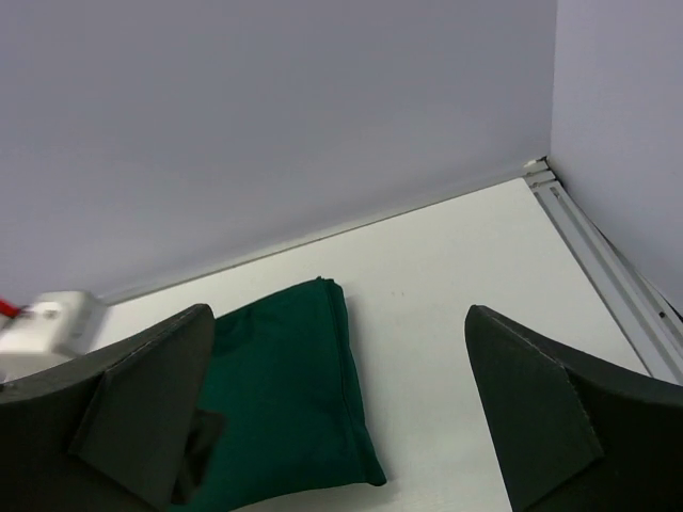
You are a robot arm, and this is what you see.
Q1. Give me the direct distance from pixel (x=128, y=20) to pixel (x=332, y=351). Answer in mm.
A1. Roughly 504 millimeters.

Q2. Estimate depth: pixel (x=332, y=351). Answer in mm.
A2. Roughly 576 millimeters.

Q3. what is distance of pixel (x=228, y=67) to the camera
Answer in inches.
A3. Roughly 23.1 inches.

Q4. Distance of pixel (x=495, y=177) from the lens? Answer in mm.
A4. Roughly 774 millimeters.

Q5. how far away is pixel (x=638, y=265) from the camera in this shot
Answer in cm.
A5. Roughly 58.8 centimeters.

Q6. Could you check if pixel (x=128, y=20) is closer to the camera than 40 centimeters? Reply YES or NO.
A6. NO.

